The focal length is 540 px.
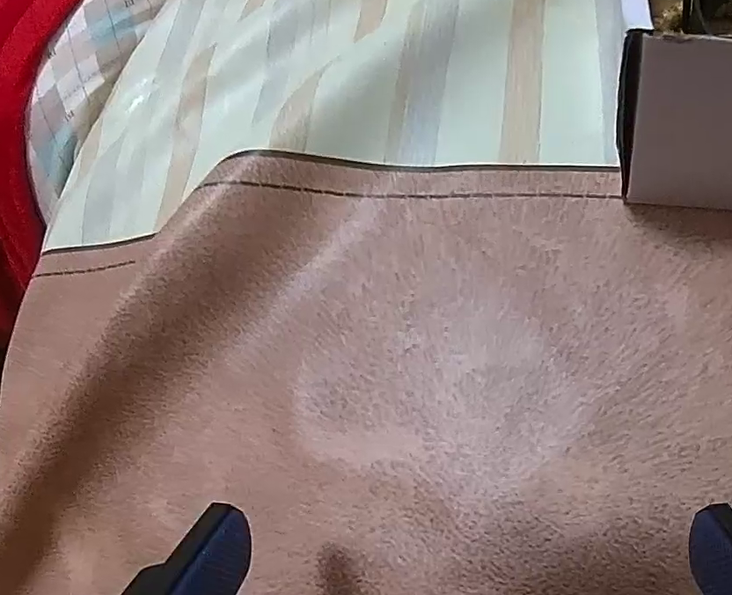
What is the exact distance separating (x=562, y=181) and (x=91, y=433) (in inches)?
7.30

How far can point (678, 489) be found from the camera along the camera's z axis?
116 mm

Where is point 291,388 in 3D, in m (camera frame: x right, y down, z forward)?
(-0.024, 0.028, 0.166)

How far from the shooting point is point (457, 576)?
0.129 metres

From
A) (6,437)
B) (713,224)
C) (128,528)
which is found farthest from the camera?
(6,437)

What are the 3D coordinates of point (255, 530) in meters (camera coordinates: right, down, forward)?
(-0.036, 0.070, 0.154)

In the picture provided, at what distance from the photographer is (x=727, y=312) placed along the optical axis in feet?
0.417

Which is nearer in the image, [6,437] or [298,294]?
[298,294]

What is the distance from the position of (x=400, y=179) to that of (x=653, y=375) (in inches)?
4.06

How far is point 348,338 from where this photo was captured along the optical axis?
0.166 m

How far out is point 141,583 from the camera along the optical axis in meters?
0.081

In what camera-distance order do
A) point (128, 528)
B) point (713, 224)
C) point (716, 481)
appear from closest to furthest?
point (716, 481), point (713, 224), point (128, 528)

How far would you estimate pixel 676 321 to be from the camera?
5.20 inches

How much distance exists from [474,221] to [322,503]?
3.84 inches

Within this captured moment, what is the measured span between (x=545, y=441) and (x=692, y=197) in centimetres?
8.5

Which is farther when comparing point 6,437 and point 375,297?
point 6,437

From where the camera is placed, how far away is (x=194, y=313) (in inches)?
7.00

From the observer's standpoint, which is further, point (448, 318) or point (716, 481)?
point (448, 318)

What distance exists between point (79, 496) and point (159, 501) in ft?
0.135

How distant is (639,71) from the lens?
10.0 centimetres

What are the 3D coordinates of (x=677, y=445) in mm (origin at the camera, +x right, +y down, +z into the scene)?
(81, 38, 120)

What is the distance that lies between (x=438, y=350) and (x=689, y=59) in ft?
0.337

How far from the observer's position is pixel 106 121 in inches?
10.64
